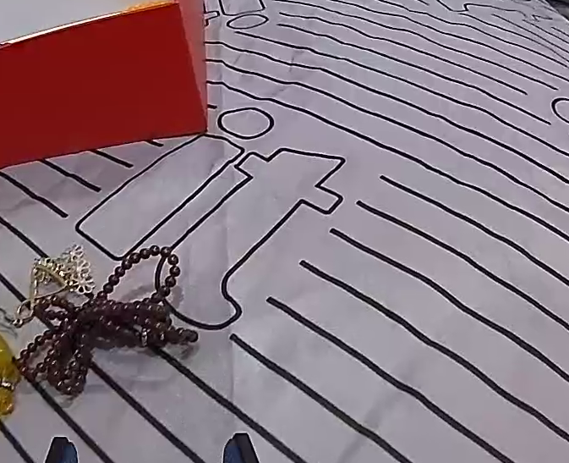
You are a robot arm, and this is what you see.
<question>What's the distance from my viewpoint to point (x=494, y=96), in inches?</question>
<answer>10.1 in.</answer>
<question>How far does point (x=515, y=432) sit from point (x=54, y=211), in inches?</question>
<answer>7.7 in.</answer>
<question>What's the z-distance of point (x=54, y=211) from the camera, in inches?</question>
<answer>8.3 in.</answer>
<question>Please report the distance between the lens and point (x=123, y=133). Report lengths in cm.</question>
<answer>23.4 cm.</answer>
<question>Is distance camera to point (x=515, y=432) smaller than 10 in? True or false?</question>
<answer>True.</answer>
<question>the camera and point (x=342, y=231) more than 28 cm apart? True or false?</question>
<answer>False.</answer>
